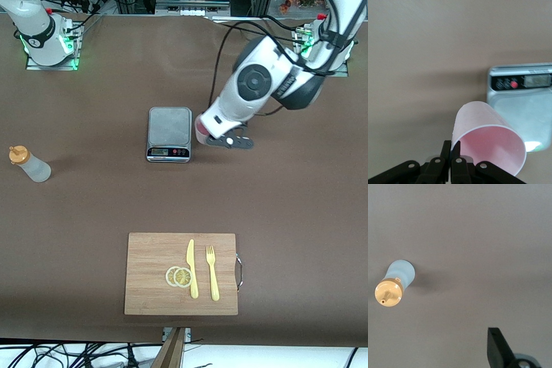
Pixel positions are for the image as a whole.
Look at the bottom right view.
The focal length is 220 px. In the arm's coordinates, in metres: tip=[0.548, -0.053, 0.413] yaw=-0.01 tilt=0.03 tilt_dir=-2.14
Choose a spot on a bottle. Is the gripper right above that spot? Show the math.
Bottle: pixel (396, 283)
Spot straight below the gripper: (435, 252)
Error right in the picture ≈ -0.073 m
Error up in the picture ≈ -0.037 m
Picture right, in the arm's axes = (cos(yaw), sin(yaw)) = (cos(-0.01), sin(-0.01)) = (1.000, -0.010)
Picture up, in the arm's axes = (-sin(yaw), cos(yaw)) = (0.010, 1.000)
Move = error right × picture right + error up × picture up = -0.073 × (1.000, -0.010) + (-0.037) × (0.010, 1.000) = (-0.073, -0.036) m
Target = tip + move = (0.548, -0.053) + (-0.073, -0.036) = (0.475, -0.089) m
Length of the move = √((-0.073)² + (-0.036)²) = 0.081 m
Lined up (within 0.02 m)? 0.081 ≥ 0.02, so no
